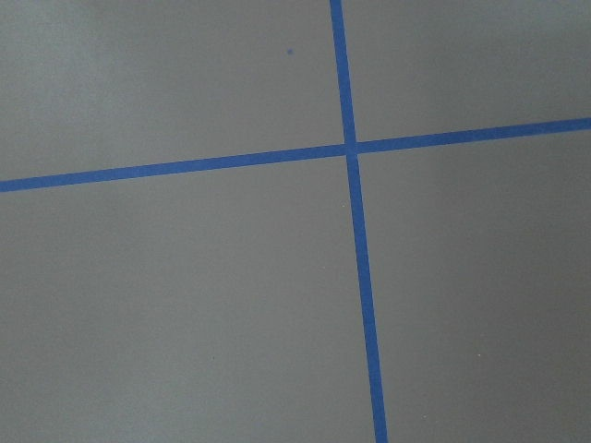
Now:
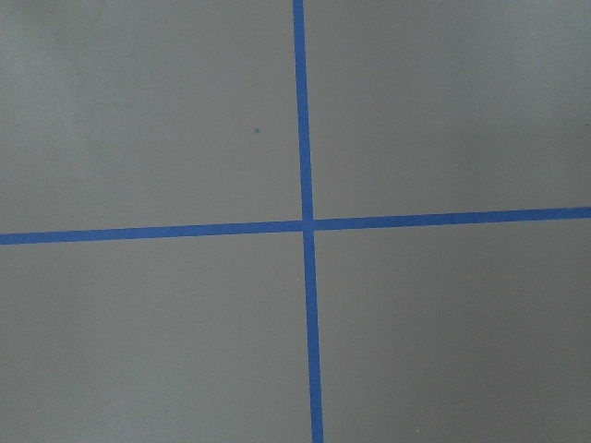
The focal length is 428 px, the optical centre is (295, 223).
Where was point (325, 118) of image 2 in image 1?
[363, 33]
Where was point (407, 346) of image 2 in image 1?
[463, 269]
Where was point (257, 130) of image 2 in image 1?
[290, 50]
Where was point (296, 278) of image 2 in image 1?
[342, 205]
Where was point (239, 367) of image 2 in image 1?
[287, 301]
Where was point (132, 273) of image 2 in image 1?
[168, 210]
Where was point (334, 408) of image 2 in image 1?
[389, 337]
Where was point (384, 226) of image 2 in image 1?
[432, 144]
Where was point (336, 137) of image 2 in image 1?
[376, 53]
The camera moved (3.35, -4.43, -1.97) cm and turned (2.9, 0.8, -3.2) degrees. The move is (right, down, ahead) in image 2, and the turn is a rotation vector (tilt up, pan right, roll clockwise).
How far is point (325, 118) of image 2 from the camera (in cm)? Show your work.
Match in image 1: (363, 33)
Lens distortion: small
Corrected for the turn = (363, 33) rotated by (-2.9, -0.8, 3.2) degrees = (365, 63)
Parallax in y = 63 − 118 = -55 px
Pixels from centre = 63 − 223 = -160 px
Depth = (focal length × move down − pixels from centre × move ahead) / parallax = (428 × (-4.43) − (-160) × (-1.97)) / (-55) = (-1896.04 − 315.2) / (-55) = -2211.24 / (-55) = 40.2 cm
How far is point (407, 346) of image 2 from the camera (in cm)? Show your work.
Match in image 1: (463, 269)
Lens distortion: small
Corrected for the turn = (463, 269) rotated by (-2.9, -0.8, 3.2) degrees = (454, 300)
Parallax in x = 454 − 407 = 47 px
Pixels from centre = 454 − 295 = 159 px
Depth = (focal length × move right − pixels from centre × move ahead) / parallax = (428 × 3.35 − 159 × (-1.97)) / 47 = (1433.8 − (-313.23)) / 47 = 1747.03 / 47 = 37.2 cm
